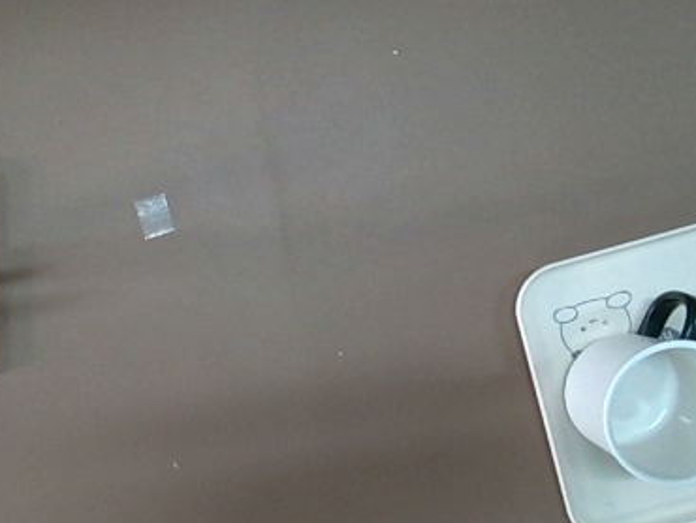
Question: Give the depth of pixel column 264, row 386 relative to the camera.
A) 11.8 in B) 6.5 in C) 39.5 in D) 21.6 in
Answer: D)

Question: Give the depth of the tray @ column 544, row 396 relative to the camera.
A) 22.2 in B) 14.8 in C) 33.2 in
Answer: A)

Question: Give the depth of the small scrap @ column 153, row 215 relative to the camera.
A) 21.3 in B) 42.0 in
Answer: A)

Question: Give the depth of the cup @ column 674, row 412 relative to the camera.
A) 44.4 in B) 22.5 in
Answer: B)

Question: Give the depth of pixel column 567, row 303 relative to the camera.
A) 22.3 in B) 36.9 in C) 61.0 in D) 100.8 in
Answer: A)

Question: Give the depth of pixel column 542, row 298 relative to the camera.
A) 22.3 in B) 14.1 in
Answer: A)

